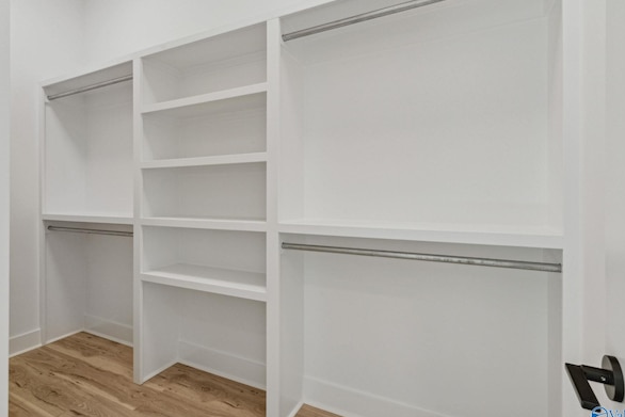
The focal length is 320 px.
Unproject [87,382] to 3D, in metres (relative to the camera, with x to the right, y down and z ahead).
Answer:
(-1.39, 1.08, 2.00)

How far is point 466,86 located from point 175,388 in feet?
7.52

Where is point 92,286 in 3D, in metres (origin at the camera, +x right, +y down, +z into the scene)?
(-1.88, 0.66, 2.75)

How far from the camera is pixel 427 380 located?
1.56 meters

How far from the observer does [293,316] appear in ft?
5.64

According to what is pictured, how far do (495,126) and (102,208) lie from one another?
284 cm

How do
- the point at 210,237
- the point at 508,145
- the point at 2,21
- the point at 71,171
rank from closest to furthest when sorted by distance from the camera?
1. the point at 2,21
2. the point at 508,145
3. the point at 210,237
4. the point at 71,171

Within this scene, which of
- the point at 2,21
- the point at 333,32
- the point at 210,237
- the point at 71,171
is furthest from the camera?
the point at 71,171

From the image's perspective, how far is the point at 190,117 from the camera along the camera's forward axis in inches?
85.6

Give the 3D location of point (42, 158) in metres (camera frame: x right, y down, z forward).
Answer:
(-2.07, -0.38, 2.44)

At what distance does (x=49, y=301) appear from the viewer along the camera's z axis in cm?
254

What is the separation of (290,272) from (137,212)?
106cm

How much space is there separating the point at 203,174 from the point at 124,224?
637 mm

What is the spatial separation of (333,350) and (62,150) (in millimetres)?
2599

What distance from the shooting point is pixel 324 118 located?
5.66 feet

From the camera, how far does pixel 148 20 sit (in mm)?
2402

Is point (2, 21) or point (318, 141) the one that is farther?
point (318, 141)

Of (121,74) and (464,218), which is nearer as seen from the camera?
(464,218)

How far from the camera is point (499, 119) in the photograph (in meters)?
1.37

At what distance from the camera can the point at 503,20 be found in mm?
1332

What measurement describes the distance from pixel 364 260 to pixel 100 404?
5.44 ft

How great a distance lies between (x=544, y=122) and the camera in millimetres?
1299

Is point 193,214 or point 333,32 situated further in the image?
point 193,214
